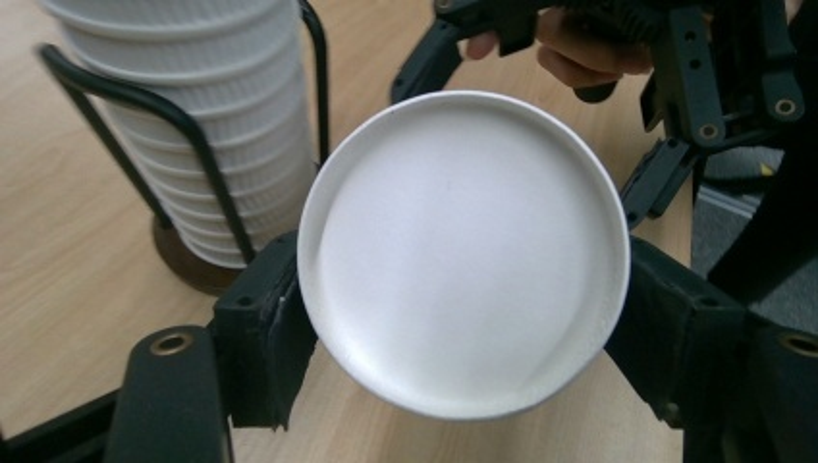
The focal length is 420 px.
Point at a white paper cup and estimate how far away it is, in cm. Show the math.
Pixel: (463, 267)
Edge pixels: (347, 370), (579, 138)
Span in the image = √((579 − 347)² + (370 − 138)²) = 328 px
Actual span ≈ 5.7 cm
Distance from the camera = focal length × actual span ÷ span in the image = 420 × 5.7 ÷ 328 = 7.3 cm
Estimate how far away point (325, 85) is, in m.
0.19
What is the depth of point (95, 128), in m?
0.18
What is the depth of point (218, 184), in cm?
16.1
